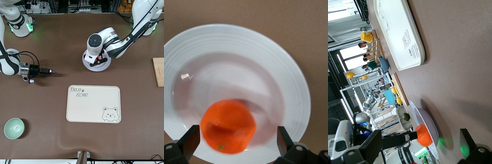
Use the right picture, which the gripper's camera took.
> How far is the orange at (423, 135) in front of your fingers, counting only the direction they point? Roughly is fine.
24 centimetres along the approach axis.
